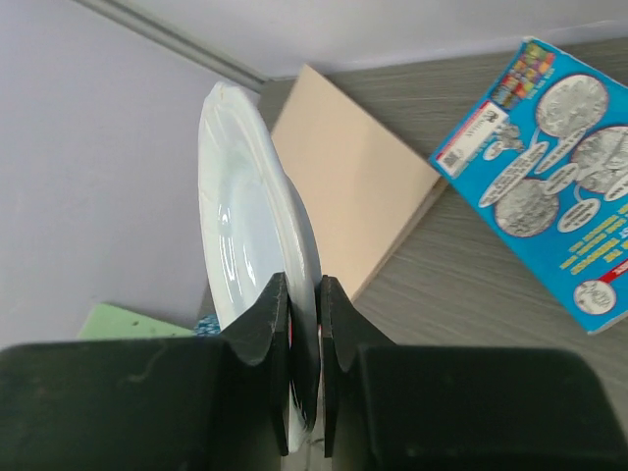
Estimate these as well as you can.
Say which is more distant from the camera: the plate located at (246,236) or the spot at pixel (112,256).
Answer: The spot at pixel (112,256).
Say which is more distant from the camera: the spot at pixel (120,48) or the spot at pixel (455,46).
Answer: The spot at pixel (120,48).
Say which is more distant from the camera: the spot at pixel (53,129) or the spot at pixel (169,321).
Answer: The spot at pixel (169,321).
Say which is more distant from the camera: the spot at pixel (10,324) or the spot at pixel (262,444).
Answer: The spot at pixel (10,324).
